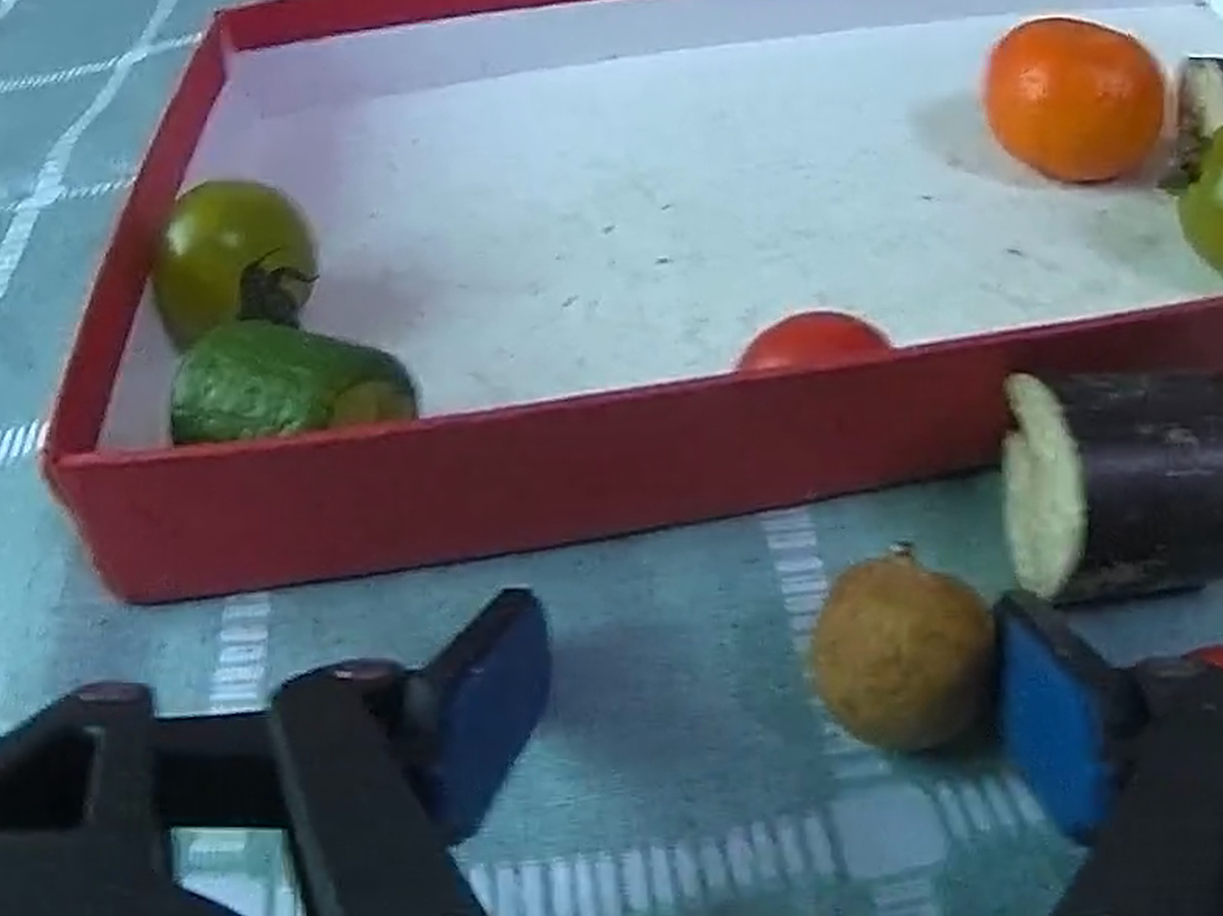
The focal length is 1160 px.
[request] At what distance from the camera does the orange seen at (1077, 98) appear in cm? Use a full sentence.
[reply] The orange seen at (1077, 98) has a depth from the camera of 25.8 centimetres.
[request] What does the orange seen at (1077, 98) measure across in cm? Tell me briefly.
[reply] The width of the orange seen at (1077, 98) is 4.3 centimetres.
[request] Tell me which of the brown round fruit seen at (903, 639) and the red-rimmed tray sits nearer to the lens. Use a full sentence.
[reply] Between the brown round fruit seen at (903, 639) and the red-rimmed tray, the one closer to the camera is the brown round fruit.
